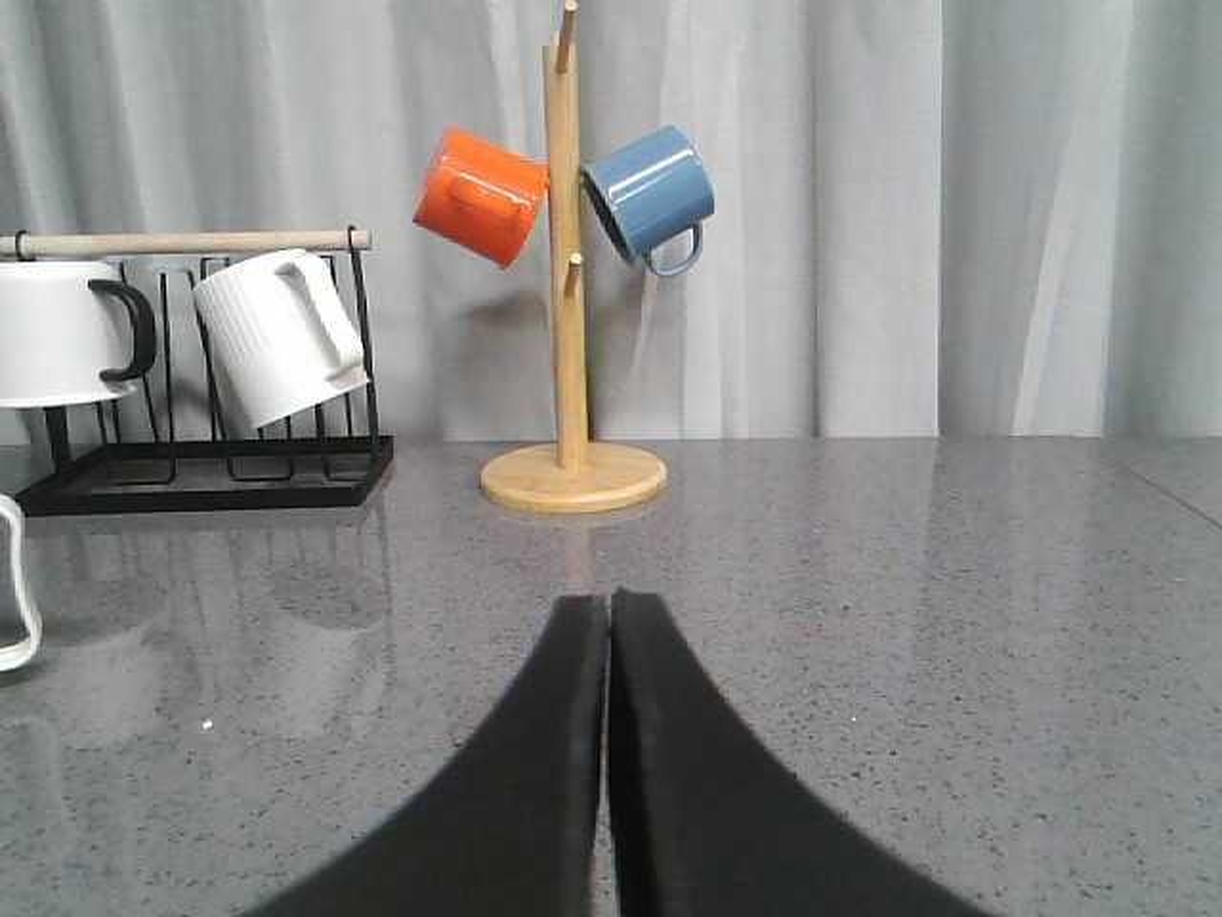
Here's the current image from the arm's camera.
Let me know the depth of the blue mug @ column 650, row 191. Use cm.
In camera coordinates, the blue mug @ column 650, row 191 has a depth of 61.6 centimetres.
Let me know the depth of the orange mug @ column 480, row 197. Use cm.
In camera coordinates, the orange mug @ column 480, row 197 has a depth of 62.0 centimetres.
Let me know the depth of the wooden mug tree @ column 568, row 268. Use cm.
In camera coordinates, the wooden mug tree @ column 568, row 268 has a depth of 62.0 centimetres.
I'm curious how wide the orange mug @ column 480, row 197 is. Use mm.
The true width of the orange mug @ column 480, row 197 is 74 millimetres.
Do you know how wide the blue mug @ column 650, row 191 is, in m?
The breadth of the blue mug @ column 650, row 191 is about 0.075 metres.
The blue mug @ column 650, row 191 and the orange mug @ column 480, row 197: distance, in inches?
distance from the blue mug @ column 650, row 191 to the orange mug @ column 480, row 197 is roughly 4.4 inches
